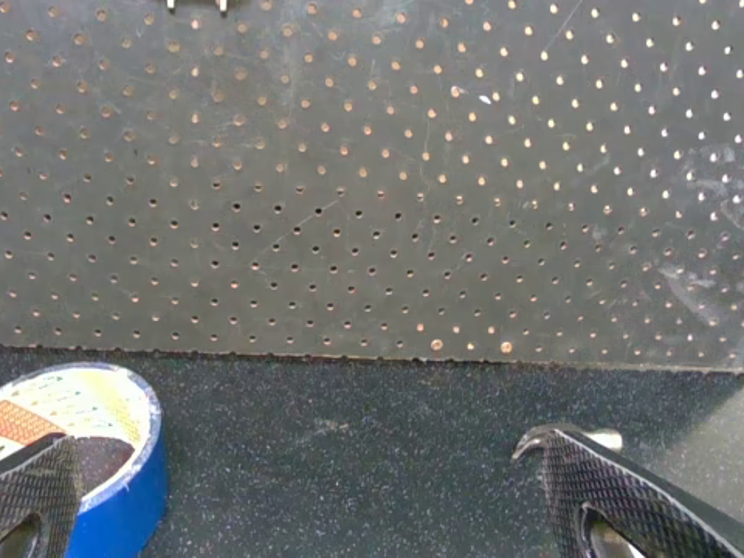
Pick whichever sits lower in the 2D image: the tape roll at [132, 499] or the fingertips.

the tape roll at [132, 499]

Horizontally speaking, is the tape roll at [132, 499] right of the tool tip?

nope

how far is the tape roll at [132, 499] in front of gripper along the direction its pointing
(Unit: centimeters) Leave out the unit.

7.0

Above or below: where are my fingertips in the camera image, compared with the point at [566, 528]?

above

